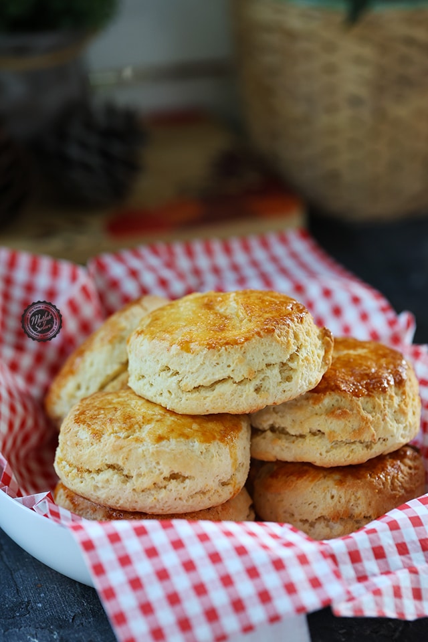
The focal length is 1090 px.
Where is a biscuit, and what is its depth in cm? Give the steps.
Pixel: (228, 352)
Edge pixels: (130, 360), (330, 344)
Apparent span = sqrt((330 - 130)^2 + (360 - 344)^2) = 201 px
Actual span ≈ 6.5 cm
Depth = focal length * actual span / apparent span = 1090 * 6.5 / 201 = 35.2 cm
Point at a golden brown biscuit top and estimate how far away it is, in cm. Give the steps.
Pixel: (146, 420)
Edge pixels: (70, 412), (241, 430)
Apparent span = sqrt((241 - 70)^2 + (430 - 412)^2) = 172 px
Actual span ≈ 5.6 cm
Depth = focal length * actual span / apparent span = 1090 * 5.6 / 172 = 35.5 cm
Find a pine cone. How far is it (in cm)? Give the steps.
Pixel: (92, 153)
Edge pixels: (52, 185), (136, 117)
Apparent span = sqrt((136 - 52)^2 + (185 - 117)^2) = 108 px
Actual span ≈ 5.9 cm
Depth = focal length * actual span / apparent span = 1090 * 5.9 / 108 = 59.5 cm
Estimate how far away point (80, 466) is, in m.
0.353
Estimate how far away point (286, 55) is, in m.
0.575
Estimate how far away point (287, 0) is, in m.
0.555
